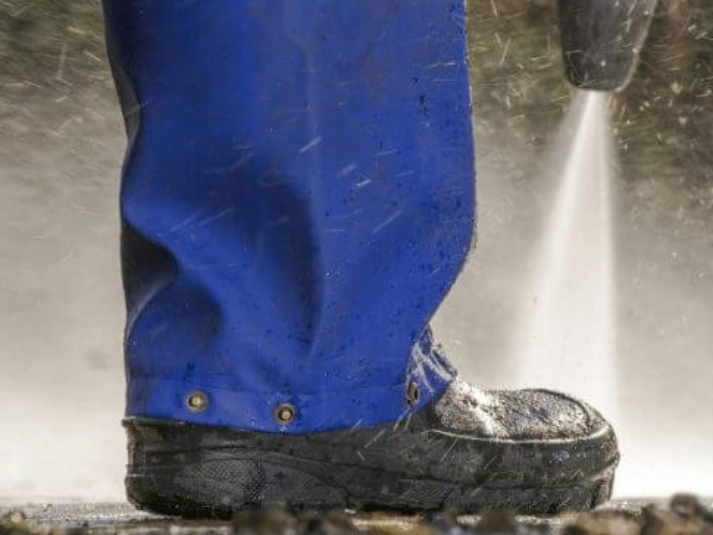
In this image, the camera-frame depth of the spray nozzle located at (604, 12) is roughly 2.00 meters.
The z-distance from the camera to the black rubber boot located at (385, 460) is 1.50 meters.
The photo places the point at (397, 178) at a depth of 1.48 meters.
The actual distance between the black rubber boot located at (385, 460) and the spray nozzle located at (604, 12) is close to 0.59 meters.
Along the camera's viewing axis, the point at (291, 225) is 1.46 meters out.
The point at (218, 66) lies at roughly 1.46 meters from the camera.
